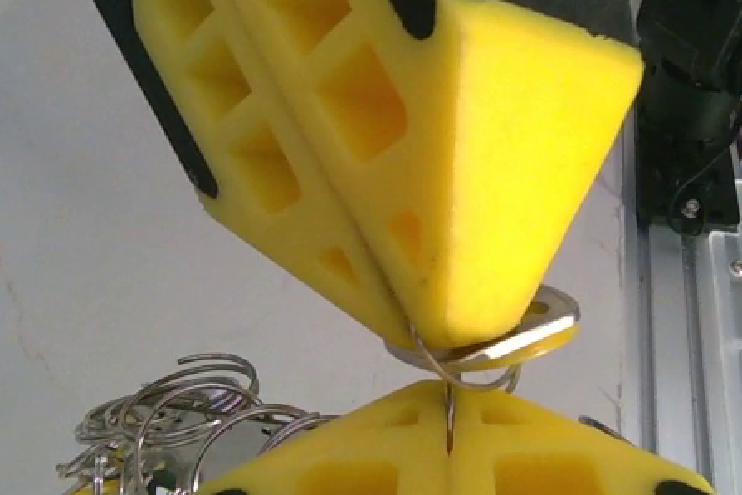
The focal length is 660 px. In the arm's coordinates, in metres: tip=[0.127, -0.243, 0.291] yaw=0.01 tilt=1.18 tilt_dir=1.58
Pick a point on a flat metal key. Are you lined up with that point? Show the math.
Flat metal key: pixel (512, 336)
Going straight down, the gripper lands at: (453, 416)
Error right in the image ~ 0.007 m
Error up in the image ~ 0.001 m
Image right, in the arm's axes = (cos(yaw), sin(yaw)) = (cos(0.01), sin(0.01)) = (1.000, 0.010)
Image up, in the arm's axes = (-sin(yaw), cos(yaw)) = (-0.010, 1.000)
Move = error right * image right + error up * image up = 0.007 * (1.000, 0.010) + 0.001 * (-0.010, 1.000) = (0.007, 0.001) m
Target = tip + move = (0.127, -0.243) + (0.007, 0.001) = (0.134, -0.242) m
Distance to move = sqrt(0.007**2 + 0.001**2) = 0.007 m
Lined up (within 0.02 m)? 0.007 < 0.02, so yes
